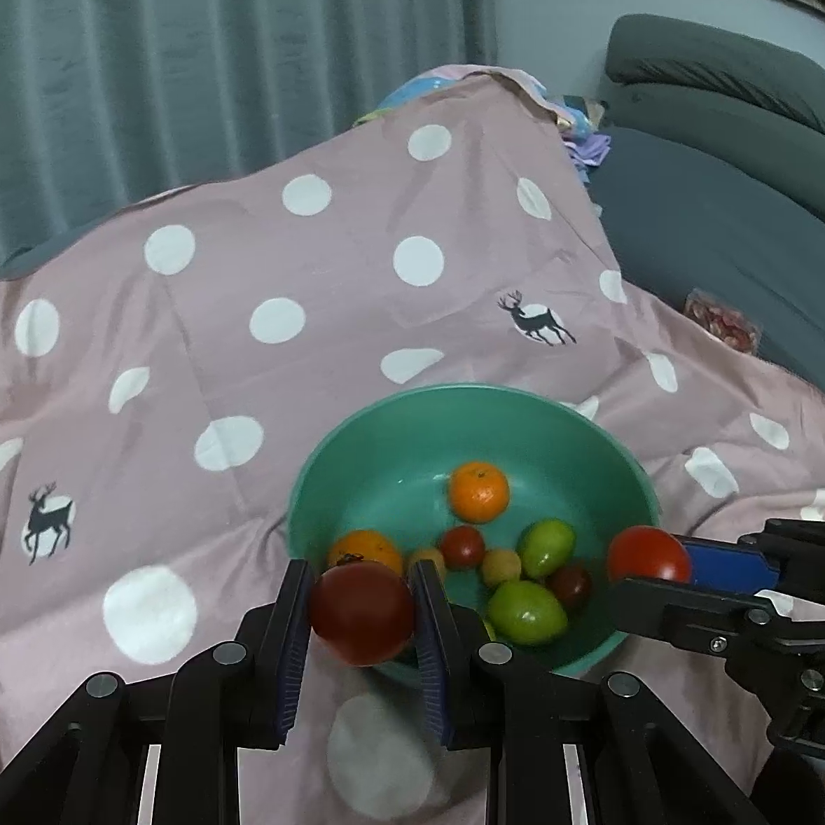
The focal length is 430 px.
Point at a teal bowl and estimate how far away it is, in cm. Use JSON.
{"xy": [380, 470], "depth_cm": 30.2}
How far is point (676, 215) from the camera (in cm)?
46.2
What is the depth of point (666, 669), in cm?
19.4
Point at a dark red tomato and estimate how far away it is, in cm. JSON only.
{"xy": [361, 606], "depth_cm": 10.2}
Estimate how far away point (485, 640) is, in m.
0.085
